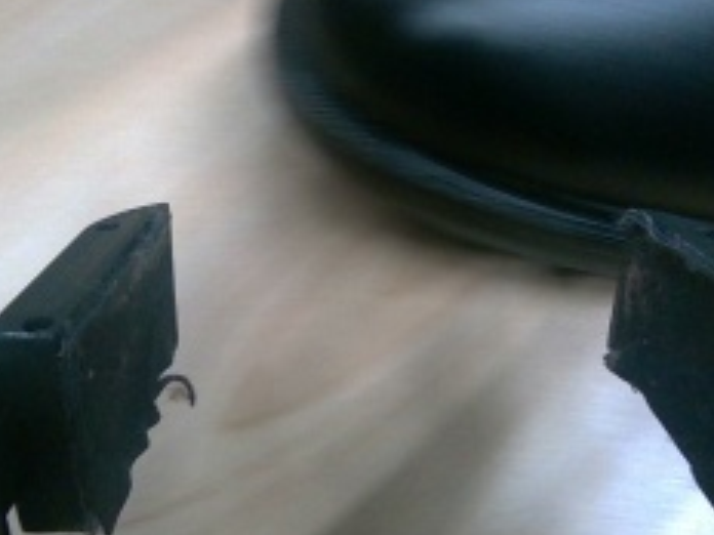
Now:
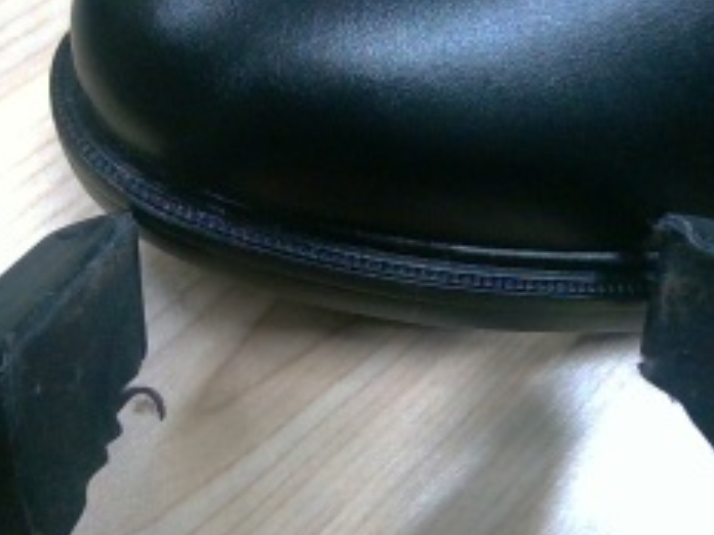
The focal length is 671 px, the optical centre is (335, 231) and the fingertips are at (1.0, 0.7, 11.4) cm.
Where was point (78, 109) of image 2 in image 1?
[296, 46]
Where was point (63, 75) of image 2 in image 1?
[291, 19]
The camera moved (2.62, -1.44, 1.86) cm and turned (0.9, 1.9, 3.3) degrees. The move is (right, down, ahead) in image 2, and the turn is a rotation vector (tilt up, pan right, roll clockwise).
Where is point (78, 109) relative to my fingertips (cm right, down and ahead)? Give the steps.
In image 1: (296, 46)
Lens distortion: small
With the camera's turn undone = (296, 46) rotated by (-0.9, -1.9, -3.3) degrees = (264, 60)
Shift in x = 264 − 78 = 186 px
Pixels from centre = 264 − 335 = -71 px
Depth = (focal length × move right − pixels from centre × move ahead) ÷ shift = (671 × 2.62 − (-71) × 1.86) ÷ 186 = (1758.02 − (-132.06)) ÷ 186 = 1890.08 ÷ 186 = 10.2 cm
Right of the camera = (x − centre x) × depth ÷ focal length = (78 − 335) × 10.2 ÷ 671 = -3.9 cm
Down from the camera = (y − centre y) × depth ÷ focal length = (109 − 231) × 10.2 ÷ 671 = -1.9 cm
From the fingertips = (right, down, depth) − fingertips = (-3.9, -1.9, 10.2) − (1.0, 0.7, 11.4) = (-4.9, -2.6, -1.2) cm
Between the fingers? no
